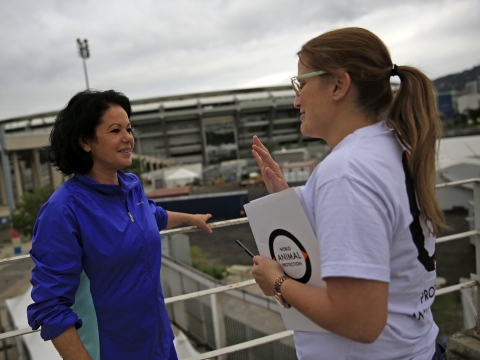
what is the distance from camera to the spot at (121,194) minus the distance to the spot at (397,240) 39.3 cm
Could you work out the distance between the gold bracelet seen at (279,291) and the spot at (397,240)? 22.6 cm
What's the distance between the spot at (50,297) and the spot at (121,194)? 30.8 cm
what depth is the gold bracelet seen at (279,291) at 90.5 cm
